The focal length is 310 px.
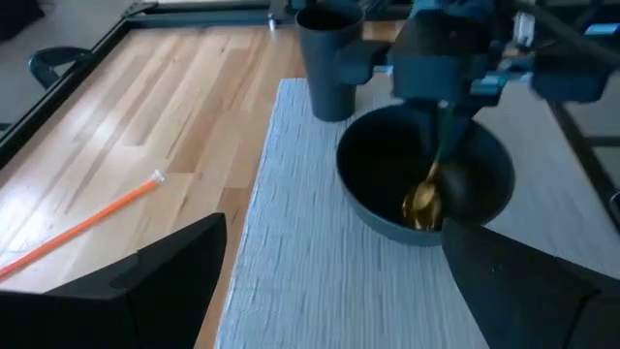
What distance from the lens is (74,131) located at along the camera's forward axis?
46.1cm

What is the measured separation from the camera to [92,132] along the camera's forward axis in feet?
1.50

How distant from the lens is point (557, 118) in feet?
1.31

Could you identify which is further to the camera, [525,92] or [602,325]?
[525,92]

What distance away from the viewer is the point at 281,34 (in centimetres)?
59.1

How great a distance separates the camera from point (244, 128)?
0.43 m

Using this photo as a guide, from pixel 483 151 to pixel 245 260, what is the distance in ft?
0.83

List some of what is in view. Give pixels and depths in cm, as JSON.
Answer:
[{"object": "dark bowl", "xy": [484, 174], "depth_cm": 28.7}]

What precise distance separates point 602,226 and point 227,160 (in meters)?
0.41

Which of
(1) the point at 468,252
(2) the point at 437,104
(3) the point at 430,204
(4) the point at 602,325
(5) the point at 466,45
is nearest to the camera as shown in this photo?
(4) the point at 602,325

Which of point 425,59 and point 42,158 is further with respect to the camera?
point 42,158

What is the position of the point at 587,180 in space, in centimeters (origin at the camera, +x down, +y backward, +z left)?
(0.4, -33.7, -29.9)

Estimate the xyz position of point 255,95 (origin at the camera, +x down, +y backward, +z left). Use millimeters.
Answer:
(-125, -479, 87)

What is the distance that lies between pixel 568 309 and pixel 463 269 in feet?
0.11

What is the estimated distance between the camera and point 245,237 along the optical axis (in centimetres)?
32.8

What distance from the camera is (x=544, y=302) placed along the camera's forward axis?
6.6 cm

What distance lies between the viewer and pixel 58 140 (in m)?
0.45

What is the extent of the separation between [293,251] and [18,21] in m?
3.76
